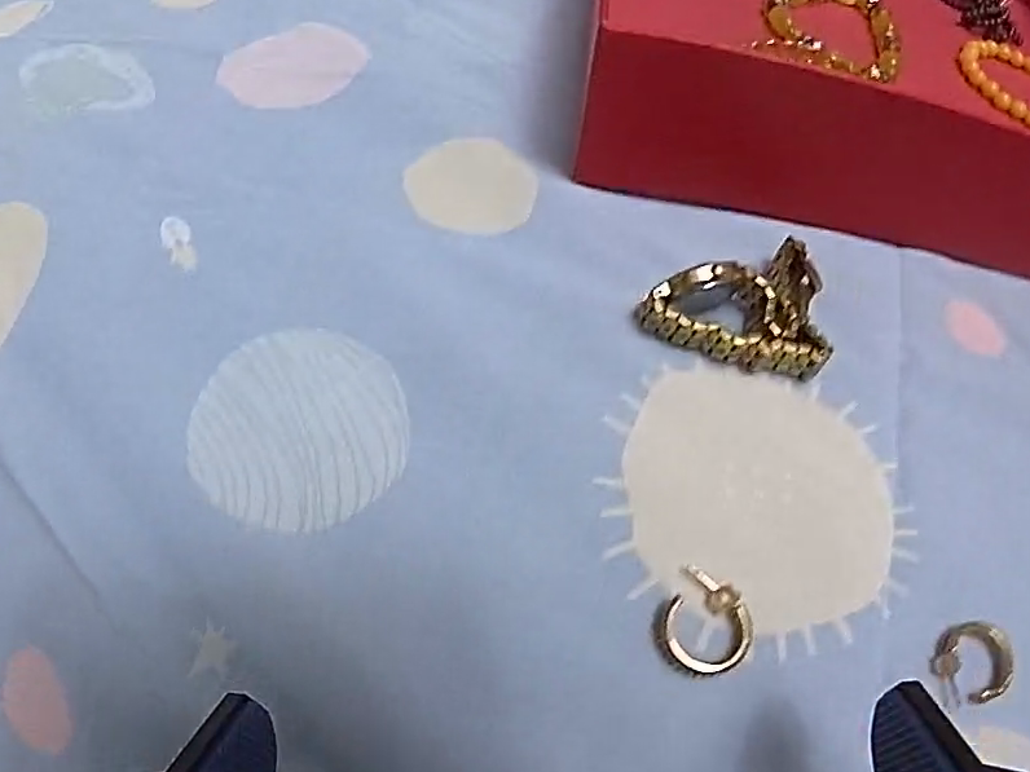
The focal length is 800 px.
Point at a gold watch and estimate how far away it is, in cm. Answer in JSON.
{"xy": [733, 312], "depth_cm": 18.1}
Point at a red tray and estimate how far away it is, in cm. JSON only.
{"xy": [890, 172], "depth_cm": 18.0}
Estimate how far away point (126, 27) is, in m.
0.220
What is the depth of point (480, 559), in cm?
14.5
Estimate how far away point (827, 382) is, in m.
0.177
